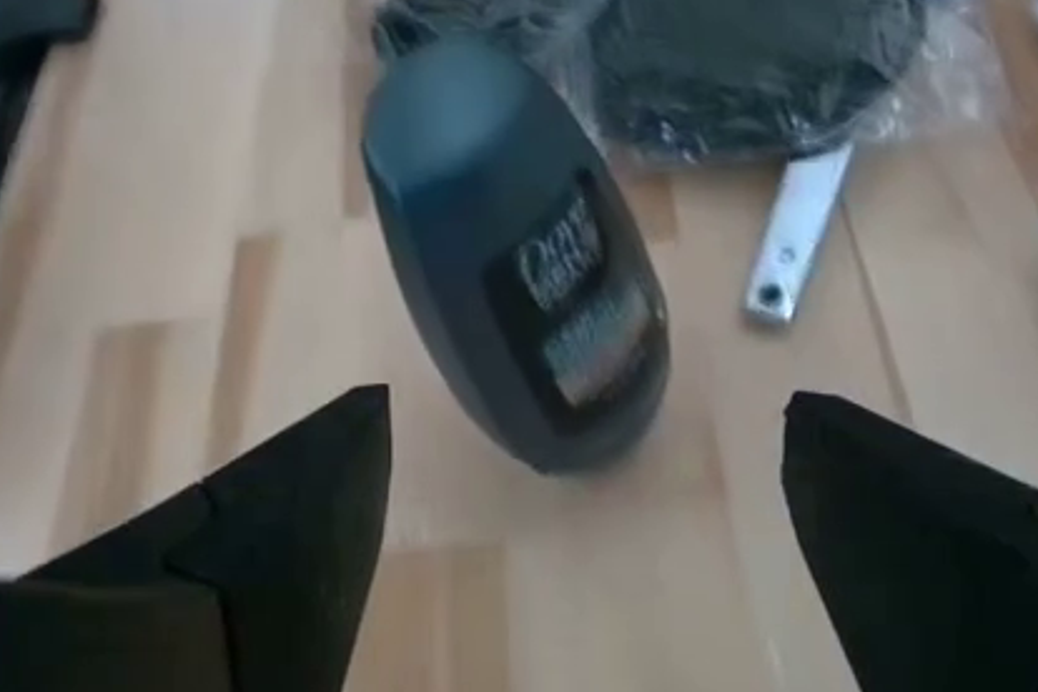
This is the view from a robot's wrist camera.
### Give me the width of the dark grey bottle at (527,282), please. Answer in cm. Roughly is fine. Format: JSON
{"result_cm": 4}

### How far away from the viewer does the dark grey bottle at (527,282) sit? Answer in cm. Roughly is fine. Format: JSON
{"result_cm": 13}

